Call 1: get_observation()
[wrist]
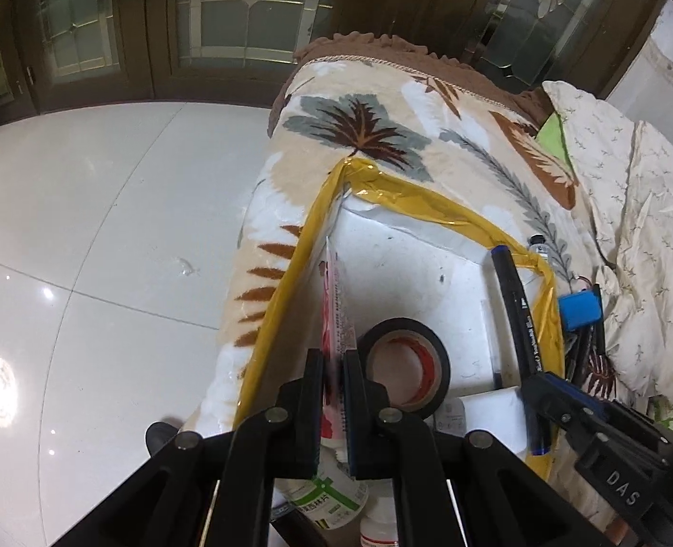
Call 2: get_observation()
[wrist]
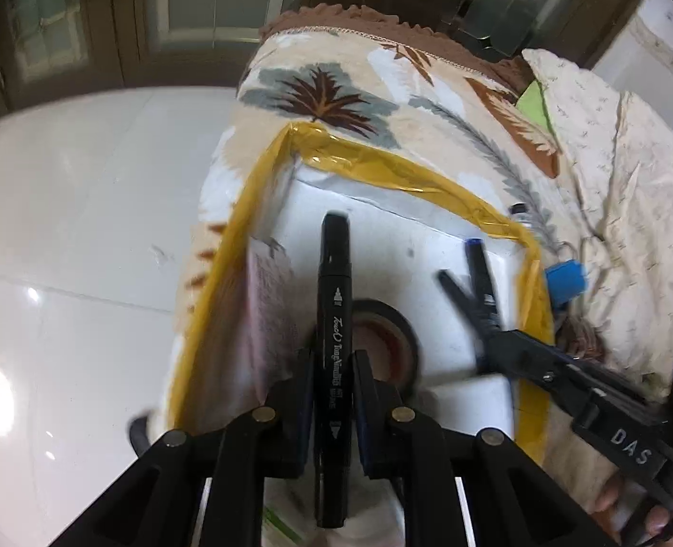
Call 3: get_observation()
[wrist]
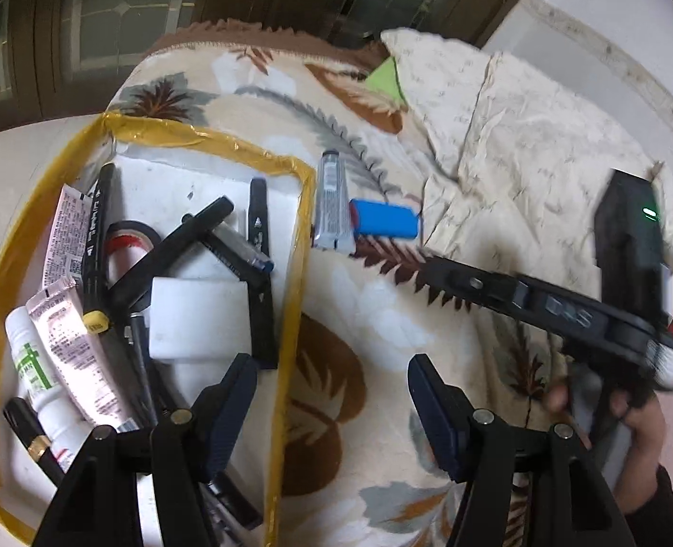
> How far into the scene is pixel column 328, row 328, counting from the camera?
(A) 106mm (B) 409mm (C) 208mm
(C) 208mm
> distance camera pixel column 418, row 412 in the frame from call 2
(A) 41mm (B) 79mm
(B) 79mm
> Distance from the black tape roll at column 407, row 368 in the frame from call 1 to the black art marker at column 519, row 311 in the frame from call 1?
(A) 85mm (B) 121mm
(A) 85mm
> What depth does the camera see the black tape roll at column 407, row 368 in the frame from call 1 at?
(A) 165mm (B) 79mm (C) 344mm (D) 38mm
(A) 165mm
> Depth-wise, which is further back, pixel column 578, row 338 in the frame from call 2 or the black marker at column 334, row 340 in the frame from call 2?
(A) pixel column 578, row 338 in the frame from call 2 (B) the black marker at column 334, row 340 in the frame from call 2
(A) pixel column 578, row 338 in the frame from call 2
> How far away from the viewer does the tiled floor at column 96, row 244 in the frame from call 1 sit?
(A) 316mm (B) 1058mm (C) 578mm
(C) 578mm
